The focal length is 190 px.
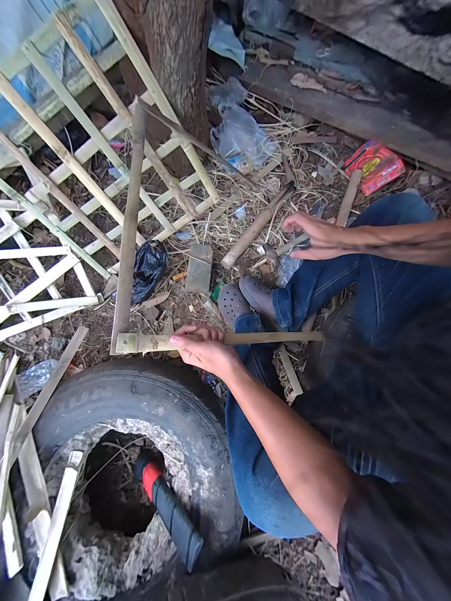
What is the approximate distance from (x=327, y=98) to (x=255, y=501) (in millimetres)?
1274

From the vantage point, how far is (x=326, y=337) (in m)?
0.573

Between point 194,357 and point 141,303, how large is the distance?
466 millimetres

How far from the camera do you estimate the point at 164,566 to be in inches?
16.92

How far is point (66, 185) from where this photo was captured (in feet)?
2.660

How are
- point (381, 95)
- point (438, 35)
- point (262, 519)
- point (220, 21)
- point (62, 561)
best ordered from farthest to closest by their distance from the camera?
point (220, 21) > point (381, 95) > point (438, 35) > point (62, 561) > point (262, 519)

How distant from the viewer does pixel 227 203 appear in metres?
0.783

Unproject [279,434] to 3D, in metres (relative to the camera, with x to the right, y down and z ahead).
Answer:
(0.073, 0.181, 0.263)

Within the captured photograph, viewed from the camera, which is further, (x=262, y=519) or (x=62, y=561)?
(x=62, y=561)

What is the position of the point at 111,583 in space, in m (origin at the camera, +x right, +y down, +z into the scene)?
(-0.249, 0.617, 0.425)

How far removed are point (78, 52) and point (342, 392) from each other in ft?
3.233

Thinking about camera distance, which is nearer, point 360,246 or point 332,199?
point 360,246

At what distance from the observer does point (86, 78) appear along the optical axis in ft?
1.606

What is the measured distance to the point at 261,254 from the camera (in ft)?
2.457

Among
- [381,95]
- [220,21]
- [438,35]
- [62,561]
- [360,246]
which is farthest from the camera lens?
[220,21]

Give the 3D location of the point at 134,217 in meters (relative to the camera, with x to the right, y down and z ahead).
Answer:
(-0.157, -0.143, 0.335)

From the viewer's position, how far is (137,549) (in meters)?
0.457

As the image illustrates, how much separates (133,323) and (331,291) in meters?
0.662

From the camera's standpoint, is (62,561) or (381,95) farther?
(381,95)

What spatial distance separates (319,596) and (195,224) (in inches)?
49.43

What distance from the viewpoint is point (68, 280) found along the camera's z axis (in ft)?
2.445

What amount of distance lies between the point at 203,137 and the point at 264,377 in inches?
33.15

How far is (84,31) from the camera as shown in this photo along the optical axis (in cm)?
61.5
